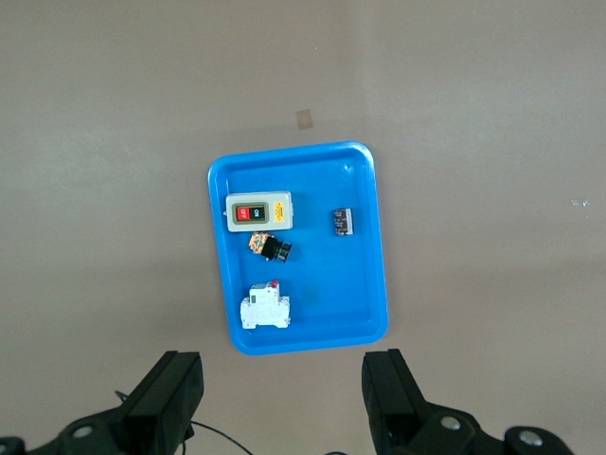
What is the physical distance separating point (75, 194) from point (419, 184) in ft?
1.89

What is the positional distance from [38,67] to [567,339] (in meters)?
0.99

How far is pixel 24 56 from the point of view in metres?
0.58

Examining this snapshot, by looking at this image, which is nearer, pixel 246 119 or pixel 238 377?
pixel 246 119

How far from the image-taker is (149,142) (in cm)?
59.9

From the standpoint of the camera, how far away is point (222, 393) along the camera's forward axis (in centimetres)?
65.1

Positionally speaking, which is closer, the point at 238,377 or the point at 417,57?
the point at 417,57

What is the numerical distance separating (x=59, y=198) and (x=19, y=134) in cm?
12.0

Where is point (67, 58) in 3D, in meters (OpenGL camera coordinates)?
(-0.383, 0.278, -0.585)

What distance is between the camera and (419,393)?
0.17 m

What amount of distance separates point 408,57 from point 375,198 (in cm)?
22.9

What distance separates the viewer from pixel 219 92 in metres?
0.59

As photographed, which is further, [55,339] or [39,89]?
[55,339]

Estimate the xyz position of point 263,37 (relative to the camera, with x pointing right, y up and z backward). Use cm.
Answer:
(-6.7, 30.7, -57.6)

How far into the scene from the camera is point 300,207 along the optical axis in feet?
1.99

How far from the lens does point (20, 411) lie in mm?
661

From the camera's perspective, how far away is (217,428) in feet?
2.17

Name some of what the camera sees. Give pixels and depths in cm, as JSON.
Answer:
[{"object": "blue tray", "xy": [366, 284], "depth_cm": 61.9}]
